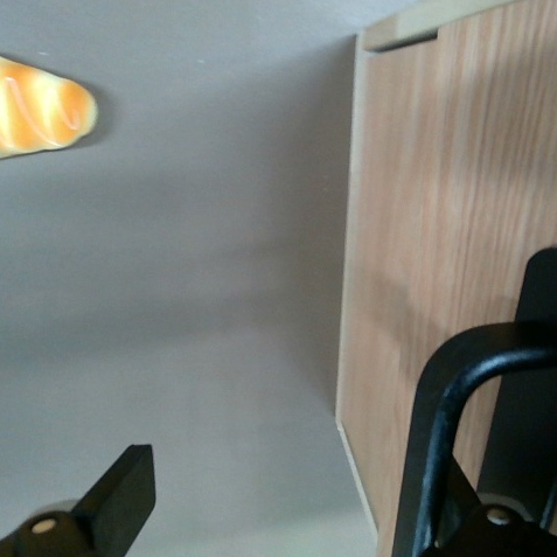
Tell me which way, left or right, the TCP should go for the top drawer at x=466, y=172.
right
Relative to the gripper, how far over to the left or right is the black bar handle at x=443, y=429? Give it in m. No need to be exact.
right: 0.05
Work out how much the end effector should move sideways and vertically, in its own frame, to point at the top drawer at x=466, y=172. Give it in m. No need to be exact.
right: 0.07, up: 0.09
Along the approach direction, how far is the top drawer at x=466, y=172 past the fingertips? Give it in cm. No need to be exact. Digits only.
3
